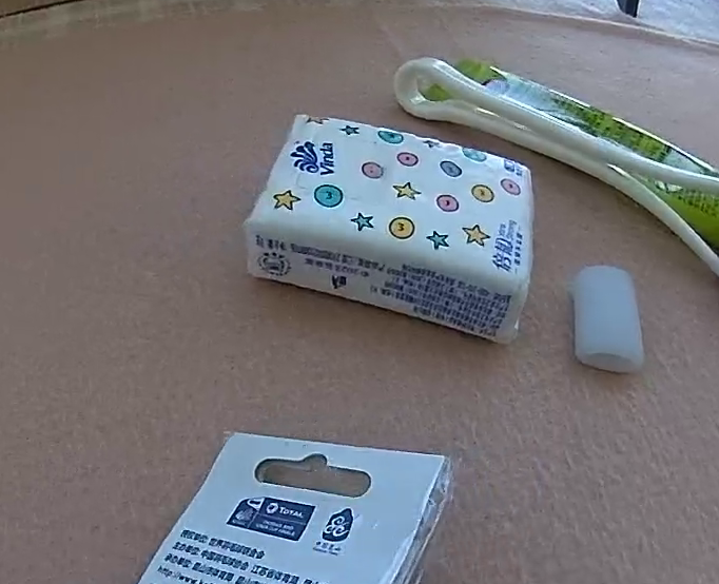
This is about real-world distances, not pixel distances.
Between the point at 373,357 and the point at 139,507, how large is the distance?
0.236 feet

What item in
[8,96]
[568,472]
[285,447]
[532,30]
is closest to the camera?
[285,447]

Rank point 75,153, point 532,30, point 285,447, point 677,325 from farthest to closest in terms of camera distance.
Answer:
point 532,30 → point 75,153 → point 677,325 → point 285,447

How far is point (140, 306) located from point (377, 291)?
0.066 m

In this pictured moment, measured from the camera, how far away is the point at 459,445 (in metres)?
0.158

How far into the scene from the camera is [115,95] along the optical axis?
24.6cm

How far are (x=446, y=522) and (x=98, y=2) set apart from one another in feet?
1.020

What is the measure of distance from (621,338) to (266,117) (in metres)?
0.146

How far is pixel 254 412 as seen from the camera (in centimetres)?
15.7

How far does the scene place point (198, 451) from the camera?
149 millimetres

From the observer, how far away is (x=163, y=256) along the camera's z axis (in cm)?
18.8

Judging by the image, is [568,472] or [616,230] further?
[616,230]

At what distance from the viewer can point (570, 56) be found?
308 mm

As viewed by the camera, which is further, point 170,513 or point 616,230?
point 616,230

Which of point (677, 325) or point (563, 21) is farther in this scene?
point (563, 21)

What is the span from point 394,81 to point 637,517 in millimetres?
172

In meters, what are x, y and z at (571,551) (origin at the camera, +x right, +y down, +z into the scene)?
(0.055, 0.059, 0.144)

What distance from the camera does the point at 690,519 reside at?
154 mm

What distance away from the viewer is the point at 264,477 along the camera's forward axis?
0.127 meters

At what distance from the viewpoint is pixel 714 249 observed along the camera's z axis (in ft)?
0.726

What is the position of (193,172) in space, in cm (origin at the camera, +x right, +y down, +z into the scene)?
(-5.4, -4.2, 21.5)

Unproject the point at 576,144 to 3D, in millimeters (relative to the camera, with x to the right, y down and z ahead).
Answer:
(78, -54, 218)

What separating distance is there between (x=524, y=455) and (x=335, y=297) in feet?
0.220
